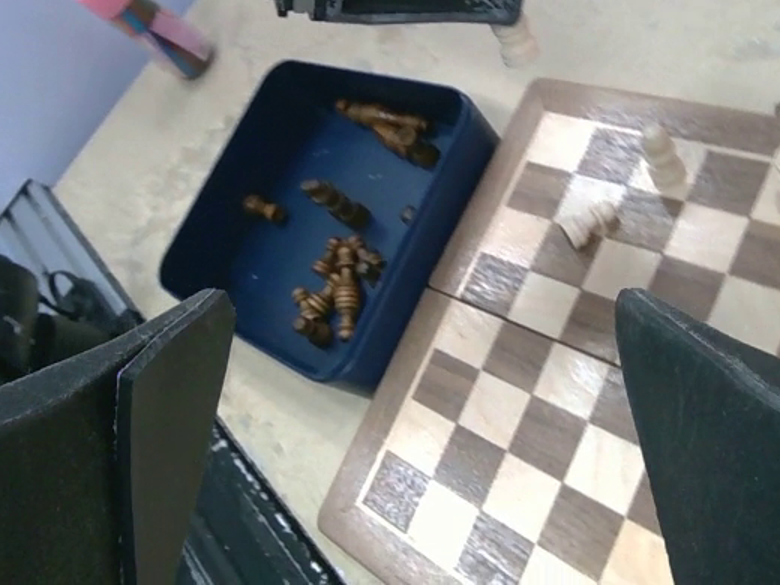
my fingertips and the board at <531, 420>: how far apart?
Answer: 19 cm
